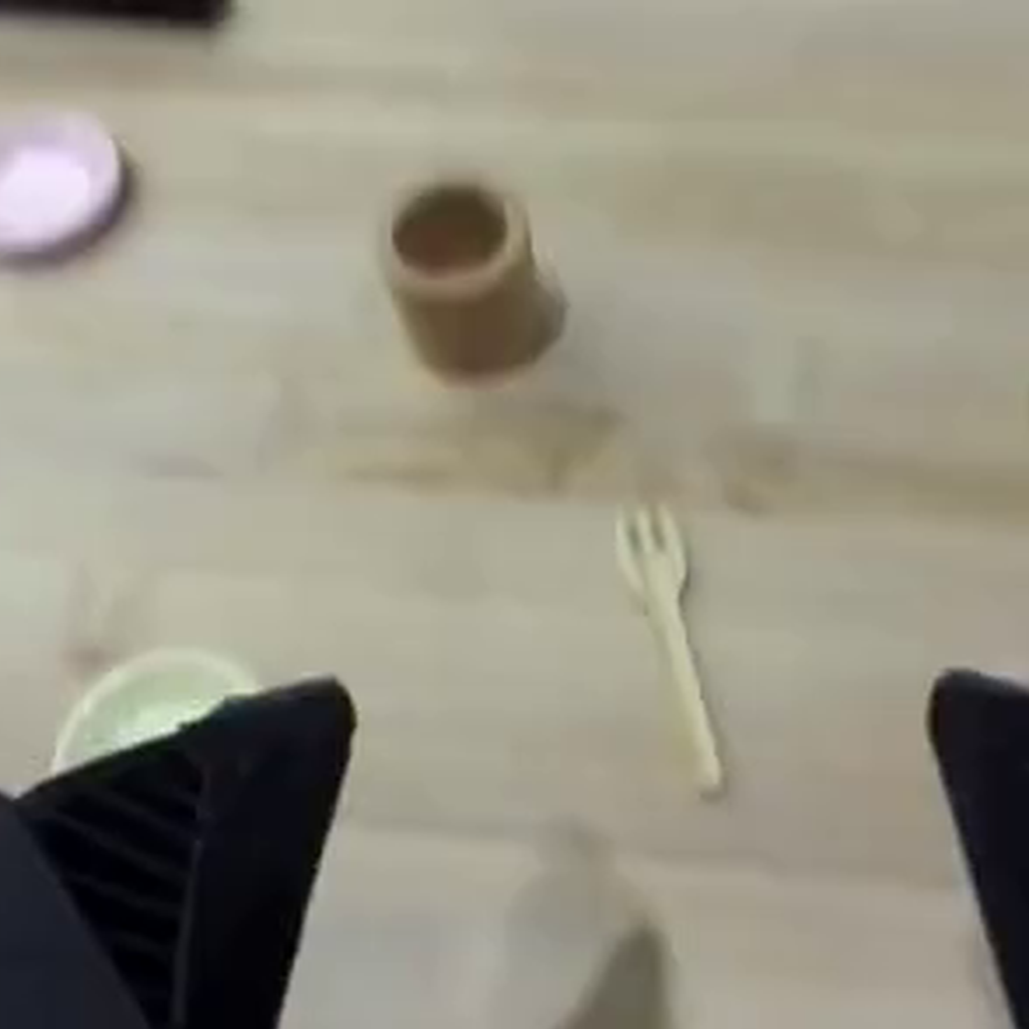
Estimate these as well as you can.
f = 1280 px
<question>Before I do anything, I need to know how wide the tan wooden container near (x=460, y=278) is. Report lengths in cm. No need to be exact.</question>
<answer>The tan wooden container near (x=460, y=278): about 6 centimeters.</answer>
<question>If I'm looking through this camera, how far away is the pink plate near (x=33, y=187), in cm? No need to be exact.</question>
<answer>I'd say 57 centimeters.</answer>
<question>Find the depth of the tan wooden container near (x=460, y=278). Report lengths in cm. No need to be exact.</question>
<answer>I'd estimate 47 centimeters.</answer>
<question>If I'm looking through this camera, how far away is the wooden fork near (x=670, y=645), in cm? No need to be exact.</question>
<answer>Depth: 46 centimeters.</answer>
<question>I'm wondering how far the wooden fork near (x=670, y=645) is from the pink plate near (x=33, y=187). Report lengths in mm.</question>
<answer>It comes to 359 millimeters.</answer>
